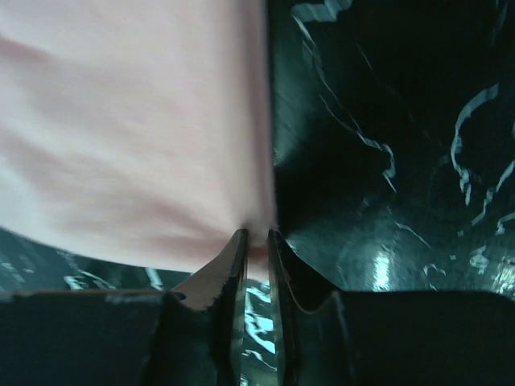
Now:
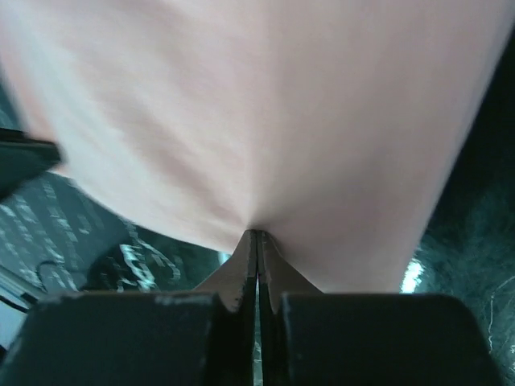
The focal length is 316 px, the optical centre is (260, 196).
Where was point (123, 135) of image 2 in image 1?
[39, 182]
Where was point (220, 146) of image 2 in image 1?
[118, 181]
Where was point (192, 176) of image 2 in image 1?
[103, 208]
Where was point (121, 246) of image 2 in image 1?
[66, 278]
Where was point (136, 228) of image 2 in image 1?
[76, 259]
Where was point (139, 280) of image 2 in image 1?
hidden
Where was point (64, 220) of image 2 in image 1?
[8, 263]
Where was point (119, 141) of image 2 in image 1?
[37, 187]
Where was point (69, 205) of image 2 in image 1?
[10, 248]
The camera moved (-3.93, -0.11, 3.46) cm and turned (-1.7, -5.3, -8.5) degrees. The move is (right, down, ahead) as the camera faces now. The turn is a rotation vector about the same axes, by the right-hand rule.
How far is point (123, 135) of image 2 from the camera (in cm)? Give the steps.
In image 1: (39, 182)
Lens distortion: small
Corrected for the turn = (39, 182) rotated by (1.7, 5.3, 8.5) degrees = (84, 145)
Disparity in x = 84 − 123 = -39 px
Pixels from centre = 84 − 260 = -176 px
Depth = (focal length × move right − pixels from centre × move ahead) ÷ disparity = (316 × (-3.93) − (-176) × 3.46) ÷ (-39) = (-1241.88 − (-608.96)) ÷ (-39) = -632.92 ÷ (-39) = 16.2 cm
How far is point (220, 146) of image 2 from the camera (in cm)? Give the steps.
In image 1: (118, 181)
Lens distortion: small
Corrected for the turn = (118, 181) rotated by (1.7, 5.3, 8.5) degrees = (156, 154)
Disparity in x = 156 − 220 = -64 px
Pixels from centre = 156 − 260 = -104 px
Depth = (focal length × move right − pixels from centre × move ahead) ÷ disparity = (316 × (-3.93) − (-104) × 3.46) ÷ (-64) = (-1241.88 − (-359.84)) ÷ (-64) = -882.04 ÷ (-64) = 13.8 cm
